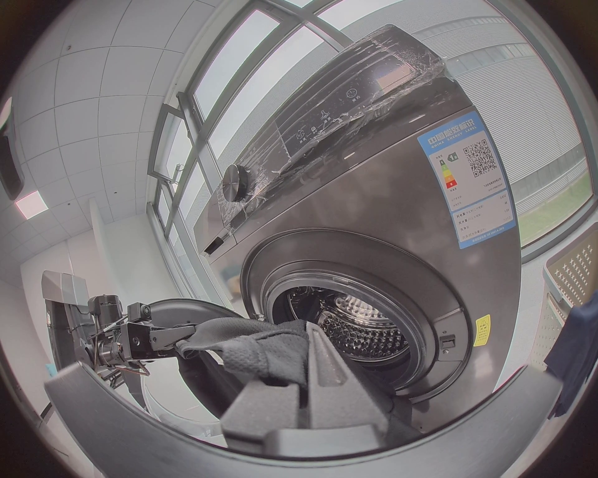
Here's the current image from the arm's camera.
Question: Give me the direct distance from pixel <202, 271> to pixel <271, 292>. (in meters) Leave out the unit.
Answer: 2.541

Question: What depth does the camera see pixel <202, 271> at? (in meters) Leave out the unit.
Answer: 2.315

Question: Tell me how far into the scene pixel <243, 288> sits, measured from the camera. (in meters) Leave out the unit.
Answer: 0.351

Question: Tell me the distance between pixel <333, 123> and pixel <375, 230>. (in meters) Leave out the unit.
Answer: 0.113

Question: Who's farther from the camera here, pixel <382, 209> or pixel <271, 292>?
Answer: pixel <271, 292>

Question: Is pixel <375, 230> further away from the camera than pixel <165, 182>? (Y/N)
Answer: N

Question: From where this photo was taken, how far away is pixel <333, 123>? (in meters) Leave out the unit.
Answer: 0.131

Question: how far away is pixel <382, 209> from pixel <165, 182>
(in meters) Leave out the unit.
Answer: 3.413

